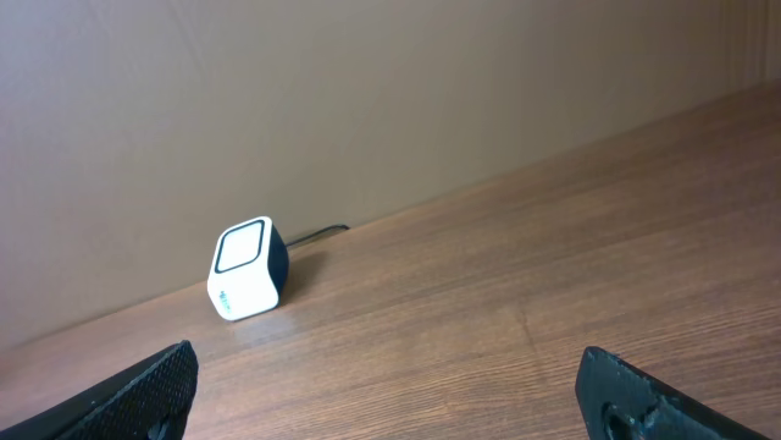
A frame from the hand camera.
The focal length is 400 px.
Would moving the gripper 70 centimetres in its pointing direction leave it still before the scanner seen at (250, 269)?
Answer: No.
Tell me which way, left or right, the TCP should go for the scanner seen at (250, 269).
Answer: Left.
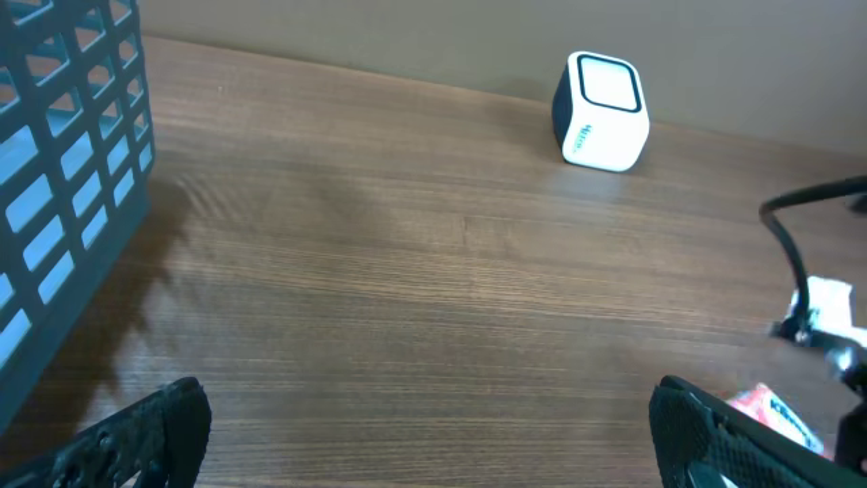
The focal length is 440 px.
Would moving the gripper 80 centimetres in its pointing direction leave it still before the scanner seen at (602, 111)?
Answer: No.
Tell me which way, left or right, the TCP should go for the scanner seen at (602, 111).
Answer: Right.
